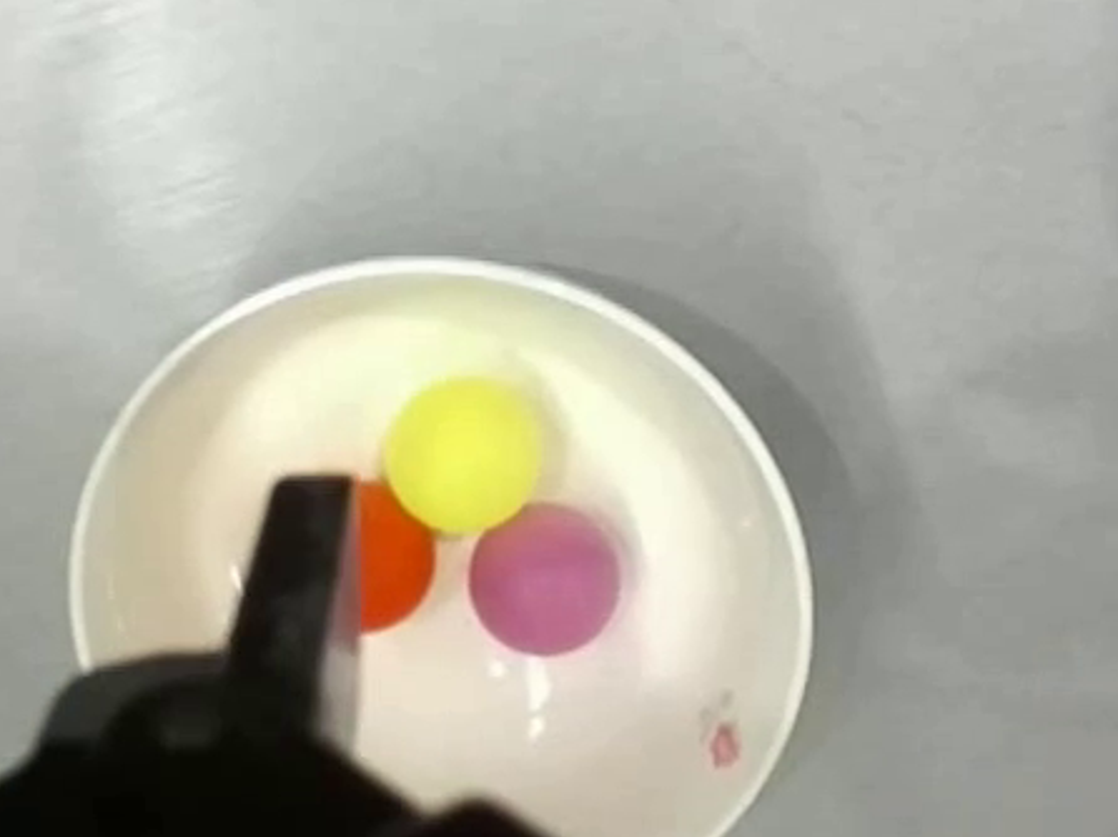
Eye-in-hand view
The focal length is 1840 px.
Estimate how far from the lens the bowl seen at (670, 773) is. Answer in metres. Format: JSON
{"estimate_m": 0.459}

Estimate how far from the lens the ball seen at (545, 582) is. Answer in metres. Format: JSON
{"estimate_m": 0.457}

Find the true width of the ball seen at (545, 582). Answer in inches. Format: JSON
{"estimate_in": 1.6}

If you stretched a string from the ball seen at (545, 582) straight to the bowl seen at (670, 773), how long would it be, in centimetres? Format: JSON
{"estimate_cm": 5.7}

